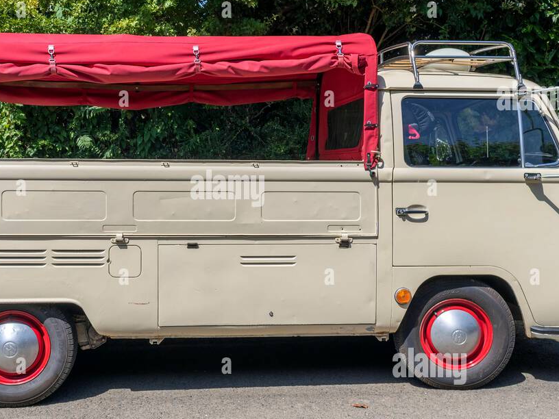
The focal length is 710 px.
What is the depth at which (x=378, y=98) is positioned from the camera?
5.50 metres

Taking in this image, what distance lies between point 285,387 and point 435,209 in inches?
72.1

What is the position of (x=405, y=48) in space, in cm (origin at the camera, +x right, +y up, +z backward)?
(111, 143, -639)

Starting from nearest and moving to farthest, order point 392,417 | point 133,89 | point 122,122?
point 392,417 < point 133,89 < point 122,122

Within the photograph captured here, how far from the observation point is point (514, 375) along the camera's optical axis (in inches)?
241

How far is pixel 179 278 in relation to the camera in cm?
515

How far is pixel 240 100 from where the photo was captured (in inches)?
280

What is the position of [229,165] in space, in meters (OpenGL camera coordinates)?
(-0.37, 0.33, -5.23)

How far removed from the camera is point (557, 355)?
675cm

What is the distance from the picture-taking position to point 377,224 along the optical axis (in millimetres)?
5384

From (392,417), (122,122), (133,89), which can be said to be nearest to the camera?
(392,417)

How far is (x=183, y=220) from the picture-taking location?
5.14 metres

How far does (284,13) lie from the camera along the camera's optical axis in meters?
10.4

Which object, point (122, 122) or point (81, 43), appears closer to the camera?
point (81, 43)

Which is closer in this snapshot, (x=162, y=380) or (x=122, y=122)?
(x=162, y=380)

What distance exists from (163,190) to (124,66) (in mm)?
980

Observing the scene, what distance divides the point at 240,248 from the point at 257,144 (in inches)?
200

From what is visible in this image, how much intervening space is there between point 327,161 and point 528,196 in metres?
1.57

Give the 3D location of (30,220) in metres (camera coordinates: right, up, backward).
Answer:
(-1.78, -0.08, -4.94)

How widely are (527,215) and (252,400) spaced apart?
8.31ft

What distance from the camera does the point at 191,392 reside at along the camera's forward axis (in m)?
5.49

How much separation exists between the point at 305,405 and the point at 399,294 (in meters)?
1.09
